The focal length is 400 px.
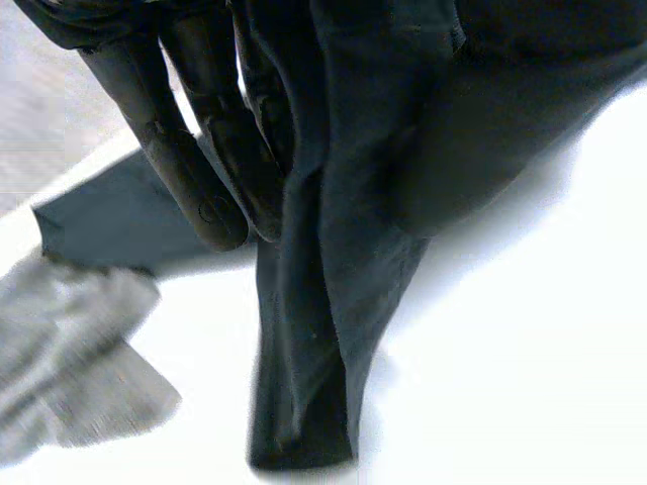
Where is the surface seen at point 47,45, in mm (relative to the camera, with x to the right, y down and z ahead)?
(-374, -270, 530)

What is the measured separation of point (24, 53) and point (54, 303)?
384 mm

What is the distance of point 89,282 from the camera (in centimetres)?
35.3

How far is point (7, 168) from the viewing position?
1.838ft

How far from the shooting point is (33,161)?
0.575 metres

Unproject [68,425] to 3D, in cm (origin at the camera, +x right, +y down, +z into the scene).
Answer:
(-18.2, 12.8, 28.0)

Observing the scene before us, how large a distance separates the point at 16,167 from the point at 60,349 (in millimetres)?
391

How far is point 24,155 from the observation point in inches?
22.27

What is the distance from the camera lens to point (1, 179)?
561 millimetres

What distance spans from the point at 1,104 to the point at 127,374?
46.6cm

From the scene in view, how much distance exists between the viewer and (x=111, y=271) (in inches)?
14.08

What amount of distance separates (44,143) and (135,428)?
499 mm

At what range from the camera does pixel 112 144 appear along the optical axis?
0.613 m

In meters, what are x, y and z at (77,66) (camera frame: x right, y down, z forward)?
(-0.352, -0.256, 0.560)

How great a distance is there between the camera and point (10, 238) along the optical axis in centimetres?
53.8

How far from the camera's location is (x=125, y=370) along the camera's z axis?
0.969 ft

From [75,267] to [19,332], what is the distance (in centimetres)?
6.9
